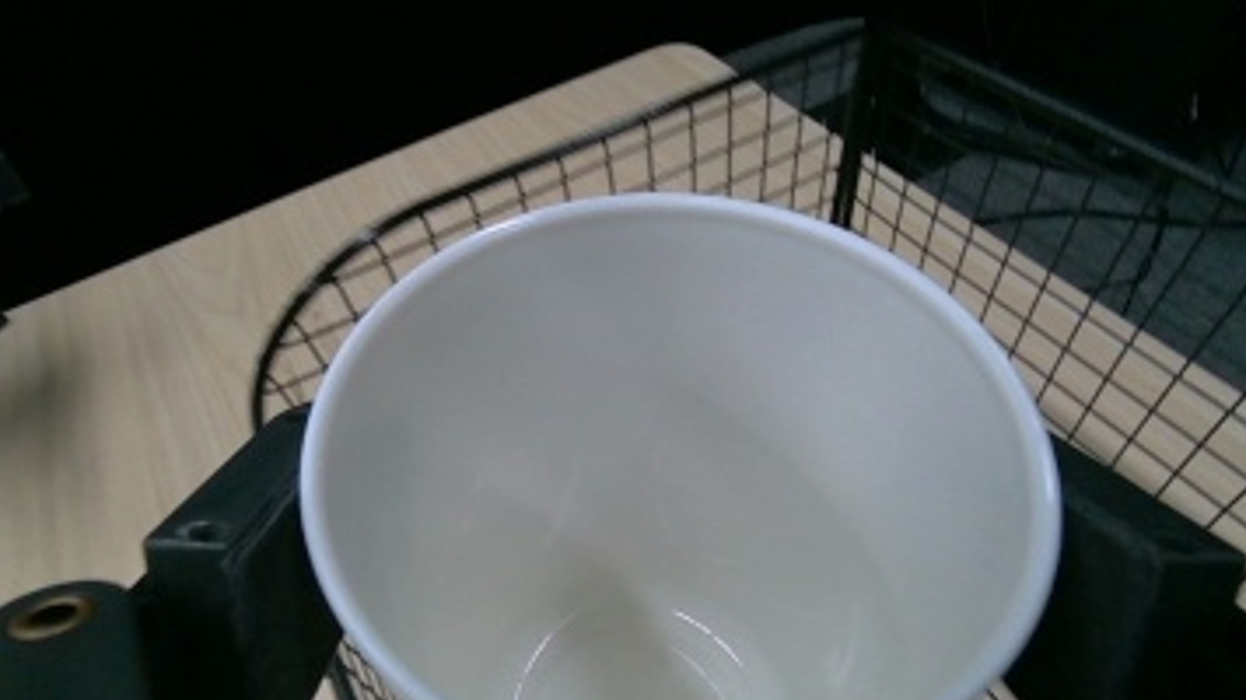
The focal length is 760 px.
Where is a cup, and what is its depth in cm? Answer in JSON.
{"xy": [670, 488], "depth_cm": 11.0}
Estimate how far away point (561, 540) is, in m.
0.113
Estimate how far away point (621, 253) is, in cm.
8.7
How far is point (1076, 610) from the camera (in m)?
0.067
